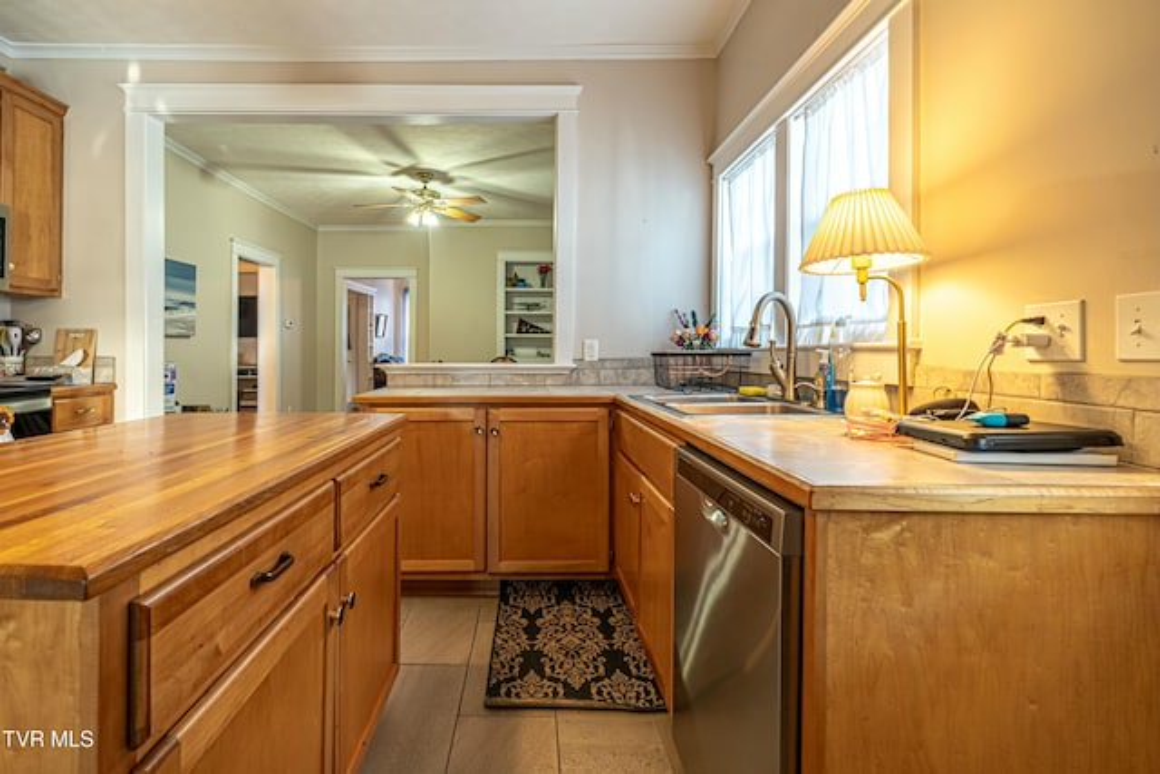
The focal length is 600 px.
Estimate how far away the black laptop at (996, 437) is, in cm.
91.1
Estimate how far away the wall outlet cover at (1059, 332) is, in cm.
104.8
